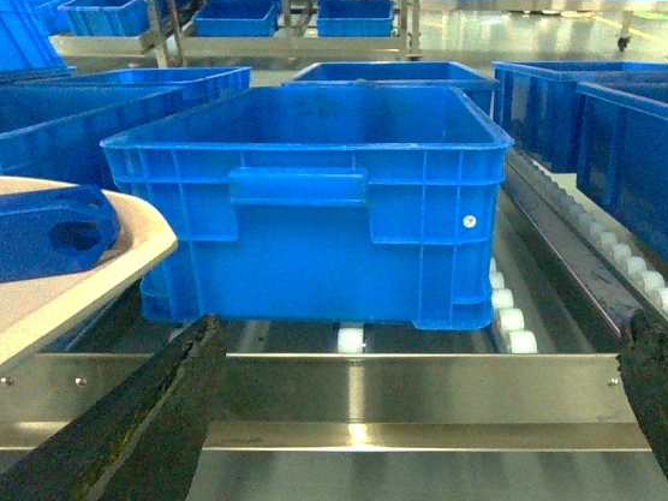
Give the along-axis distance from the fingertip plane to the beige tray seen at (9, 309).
11.1 centimetres
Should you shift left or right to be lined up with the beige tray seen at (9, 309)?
left
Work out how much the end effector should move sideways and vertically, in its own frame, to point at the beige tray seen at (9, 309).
20.0 centimetres to the left; 9.3 centimetres down
